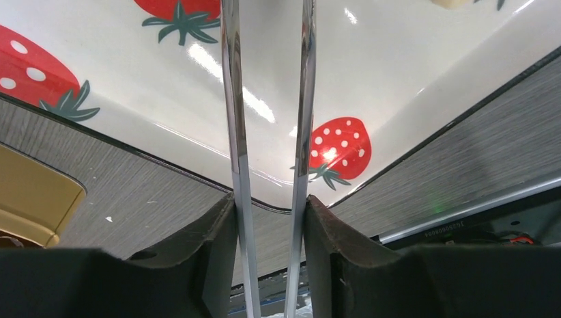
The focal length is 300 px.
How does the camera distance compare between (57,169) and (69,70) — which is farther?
(57,169)

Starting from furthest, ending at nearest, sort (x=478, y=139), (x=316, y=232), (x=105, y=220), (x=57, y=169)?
(x=105, y=220)
(x=57, y=169)
(x=478, y=139)
(x=316, y=232)

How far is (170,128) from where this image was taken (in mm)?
194

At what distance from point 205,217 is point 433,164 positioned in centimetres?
17.3

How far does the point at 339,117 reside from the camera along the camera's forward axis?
0.181 metres

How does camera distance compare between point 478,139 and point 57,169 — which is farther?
point 57,169

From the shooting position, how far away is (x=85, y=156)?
225 mm

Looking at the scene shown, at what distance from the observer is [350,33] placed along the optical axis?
0.474ft

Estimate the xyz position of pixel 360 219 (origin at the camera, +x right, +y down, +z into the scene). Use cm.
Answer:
(7.3, 5.4, 26.8)

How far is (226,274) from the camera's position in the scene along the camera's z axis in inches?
4.09

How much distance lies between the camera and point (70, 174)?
243mm

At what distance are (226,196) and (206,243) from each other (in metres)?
0.053

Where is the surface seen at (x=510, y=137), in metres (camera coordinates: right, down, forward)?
(0.147, -0.014, 0.190)

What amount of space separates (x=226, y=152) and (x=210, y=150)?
0.011 metres

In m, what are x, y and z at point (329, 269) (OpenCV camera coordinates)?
(0.011, 0.026, 0.069)

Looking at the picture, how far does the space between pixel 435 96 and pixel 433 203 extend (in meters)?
0.117

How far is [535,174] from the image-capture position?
21.3 centimetres

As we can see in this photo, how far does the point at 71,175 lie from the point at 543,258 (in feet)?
0.966

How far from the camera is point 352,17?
0.456 feet

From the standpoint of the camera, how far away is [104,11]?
0.466ft

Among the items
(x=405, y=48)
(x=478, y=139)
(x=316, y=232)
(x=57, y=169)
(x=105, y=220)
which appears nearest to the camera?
(x=316, y=232)

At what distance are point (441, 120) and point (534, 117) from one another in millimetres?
65
